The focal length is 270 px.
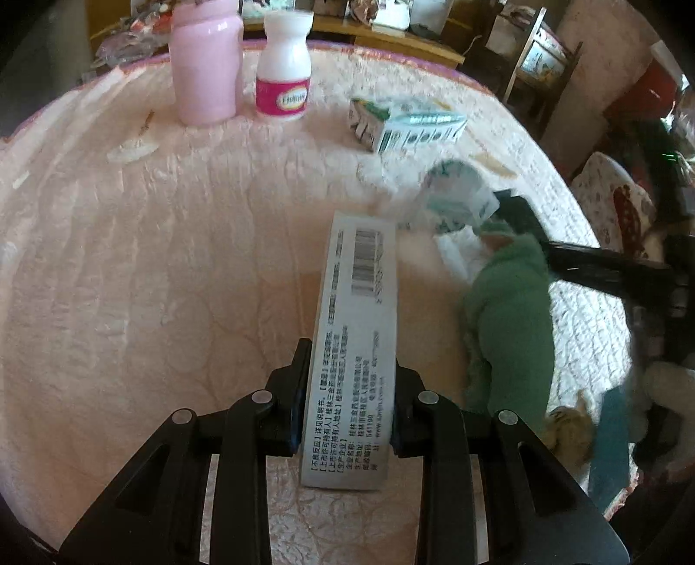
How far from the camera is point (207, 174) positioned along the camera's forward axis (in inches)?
6.66

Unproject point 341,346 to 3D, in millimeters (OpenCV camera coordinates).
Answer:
(-1, 19, 82)

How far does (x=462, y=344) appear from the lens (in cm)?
14.6

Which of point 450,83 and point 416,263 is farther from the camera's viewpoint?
point 450,83

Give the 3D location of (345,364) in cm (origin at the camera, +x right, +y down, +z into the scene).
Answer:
(0.0, 2.5, 8.0)

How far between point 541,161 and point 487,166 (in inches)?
7.20

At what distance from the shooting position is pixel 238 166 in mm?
177

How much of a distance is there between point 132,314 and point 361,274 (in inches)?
5.15

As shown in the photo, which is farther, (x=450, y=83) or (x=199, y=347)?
(x=450, y=83)

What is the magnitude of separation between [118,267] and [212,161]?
10.7 cm

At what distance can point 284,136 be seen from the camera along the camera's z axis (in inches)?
7.93

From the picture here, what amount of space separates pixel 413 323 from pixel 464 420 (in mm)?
80

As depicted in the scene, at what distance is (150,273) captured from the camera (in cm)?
13.0

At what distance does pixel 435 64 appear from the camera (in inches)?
17.23

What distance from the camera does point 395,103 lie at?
19.3 centimetres

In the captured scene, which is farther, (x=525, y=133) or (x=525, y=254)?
(x=525, y=133)

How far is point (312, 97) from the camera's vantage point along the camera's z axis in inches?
9.65

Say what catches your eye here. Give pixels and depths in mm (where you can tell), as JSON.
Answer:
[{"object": "barcode", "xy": [368, 262], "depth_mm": 96}, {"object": "green fluffy cloth", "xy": [508, 322], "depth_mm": 105}, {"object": "blue packet", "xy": [613, 439]}]
